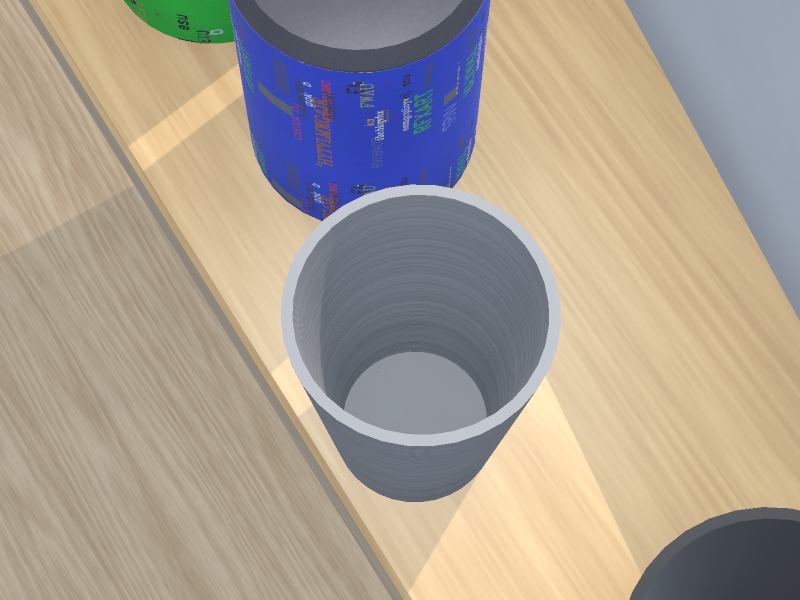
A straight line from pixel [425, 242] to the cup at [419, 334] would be 5.6 cm long.
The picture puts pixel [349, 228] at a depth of 44.1 cm.
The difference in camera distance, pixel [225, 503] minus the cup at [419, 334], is 96.8 cm.
